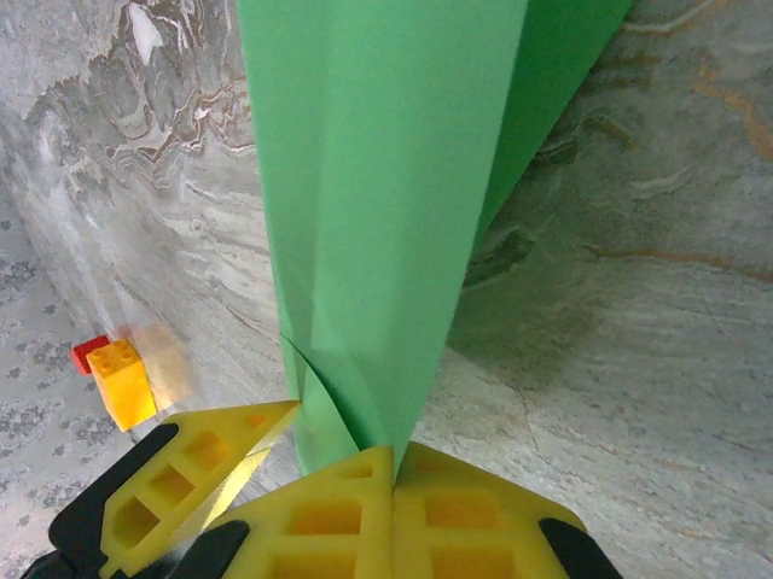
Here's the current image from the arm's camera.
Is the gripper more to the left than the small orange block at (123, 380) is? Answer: no
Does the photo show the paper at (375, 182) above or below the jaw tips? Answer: above
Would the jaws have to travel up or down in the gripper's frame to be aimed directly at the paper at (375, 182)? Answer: up
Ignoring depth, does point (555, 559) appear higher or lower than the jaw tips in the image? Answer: lower
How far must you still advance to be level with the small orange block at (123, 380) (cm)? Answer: 25.0 centimetres
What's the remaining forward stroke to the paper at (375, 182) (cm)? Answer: 3.0 centimetres
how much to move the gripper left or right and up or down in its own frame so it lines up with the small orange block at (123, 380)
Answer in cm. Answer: left 21.9 centimetres, down 16.1 centimetres
